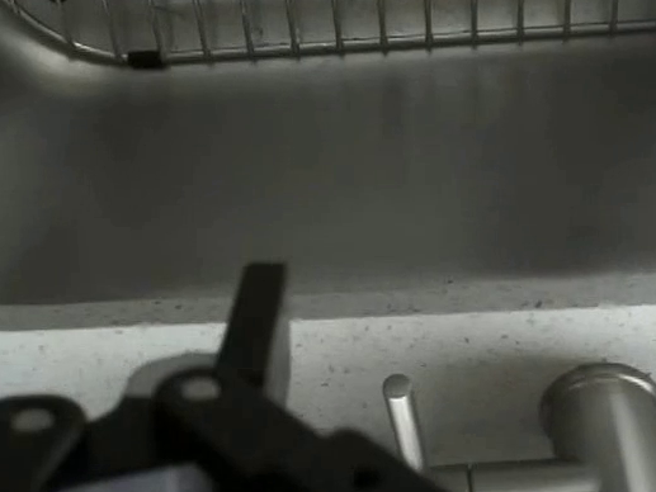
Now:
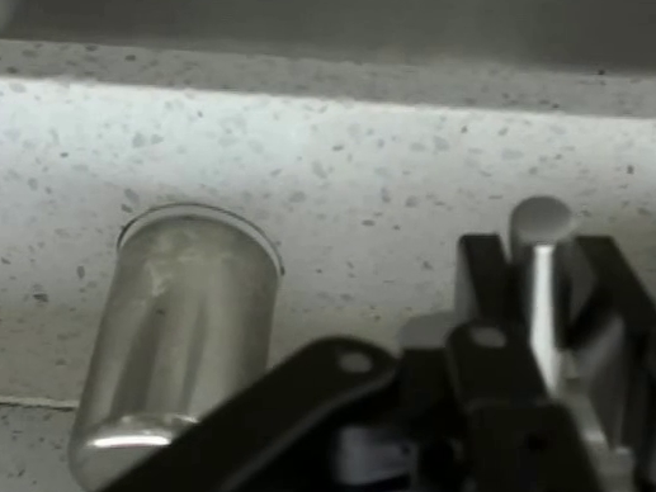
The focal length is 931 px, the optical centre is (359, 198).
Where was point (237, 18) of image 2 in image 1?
[239, 270]
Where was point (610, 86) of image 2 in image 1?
[448, 294]
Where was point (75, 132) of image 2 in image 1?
[152, 351]
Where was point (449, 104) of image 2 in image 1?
[356, 316]
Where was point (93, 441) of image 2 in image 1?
out of view
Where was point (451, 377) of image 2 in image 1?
on the gripper
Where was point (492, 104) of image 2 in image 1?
[380, 313]
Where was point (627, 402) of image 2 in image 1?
on the gripper
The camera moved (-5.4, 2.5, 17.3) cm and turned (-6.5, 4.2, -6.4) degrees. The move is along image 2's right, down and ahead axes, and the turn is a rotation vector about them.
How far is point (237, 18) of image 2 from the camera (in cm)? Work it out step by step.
Same point in image 1: (239, 270)
Lens distortion: small
Without the rotation = (239, 270) rotated by (6.5, -4.2, 6.4) degrees = (168, 147)
Disparity in y = 147 - 18 = 129 px
Pixels from centre = 147 - 198 = -51 px
Depth = (focal length * move down - pixels from centre * move ahead) / disparity = (931 * 2.5 - (-51) * 17.3) / 129 = (2327.5 - (-882.3)) / 129 = 3209.8 / 129 = 24.9 cm
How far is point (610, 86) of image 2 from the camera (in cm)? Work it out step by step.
Same point in image 1: (448, 294)
Lens distortion: small
Without the rotation = (448, 294) rotated by (6.5, -4.2, 6.4) degrees = (374, 193)
Disparity in x = 374 - 610 = -236 px
Pixels from centre = 374 - 359 = 15 px
Depth = (focal length * move right - pixels from centre * move ahead) / disparity = (931 * (-5.4) - 15 * 17.3) / (-236) = (-5027.4 - 259.5) / (-236) = -5286.9 / (-236) = 22.4 cm
